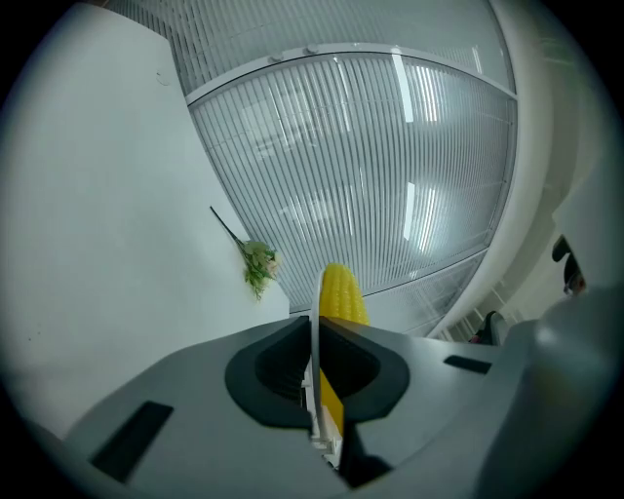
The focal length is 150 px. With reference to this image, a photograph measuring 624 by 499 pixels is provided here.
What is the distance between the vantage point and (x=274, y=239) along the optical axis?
567 mm

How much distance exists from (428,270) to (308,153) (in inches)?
37.43

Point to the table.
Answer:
(97,244)

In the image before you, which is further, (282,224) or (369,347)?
(282,224)

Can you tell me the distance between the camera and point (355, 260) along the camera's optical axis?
67.8 cm

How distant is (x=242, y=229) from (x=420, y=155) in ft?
2.265

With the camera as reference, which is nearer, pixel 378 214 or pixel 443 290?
pixel 378 214

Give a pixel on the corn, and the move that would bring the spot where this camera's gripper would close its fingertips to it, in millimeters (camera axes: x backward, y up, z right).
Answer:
(341,293), offset (-14, 13, 17)

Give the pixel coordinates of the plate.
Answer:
(316,387)

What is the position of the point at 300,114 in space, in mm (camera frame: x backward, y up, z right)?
(-330, 379, -35)

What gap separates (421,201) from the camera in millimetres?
521

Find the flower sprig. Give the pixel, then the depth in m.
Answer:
(258, 266), 0.453 m

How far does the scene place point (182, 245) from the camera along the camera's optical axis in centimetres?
22.9

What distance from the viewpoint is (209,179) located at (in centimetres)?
33.5

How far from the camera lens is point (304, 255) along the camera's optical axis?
2.068 feet

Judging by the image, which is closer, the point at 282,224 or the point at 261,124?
the point at 261,124

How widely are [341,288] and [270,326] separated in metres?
0.069

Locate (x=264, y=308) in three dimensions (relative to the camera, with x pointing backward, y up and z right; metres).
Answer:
(-0.489, -0.215, -0.173)

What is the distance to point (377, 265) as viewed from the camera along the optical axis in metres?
0.715

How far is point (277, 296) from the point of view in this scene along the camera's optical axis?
633 mm

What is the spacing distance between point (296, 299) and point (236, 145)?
762mm
